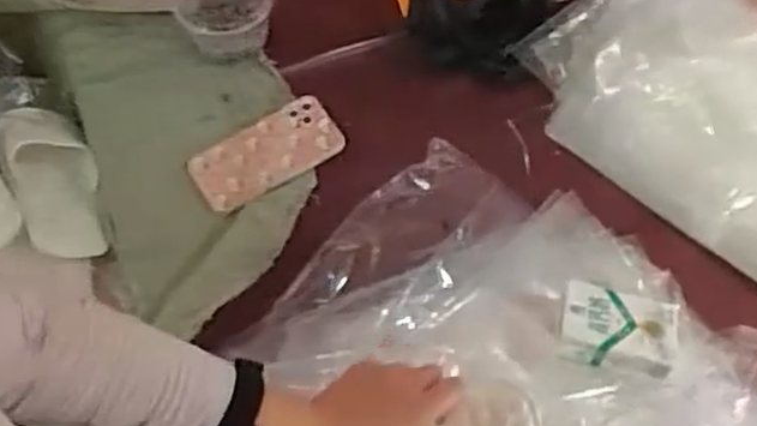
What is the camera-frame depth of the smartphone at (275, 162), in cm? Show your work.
Edge pixels: (199, 193), (331, 119)
Actual size parallel to the image plane ≈ 16.9 cm
Apparent size = √((331 − 199)² + (193 − 119)²) = 151 px
Focal length ≈ 800 px
Distance from the camera = focal length × actual size ÷ apparent size = 800 × 16.9 ÷ 151 = 89.5 cm
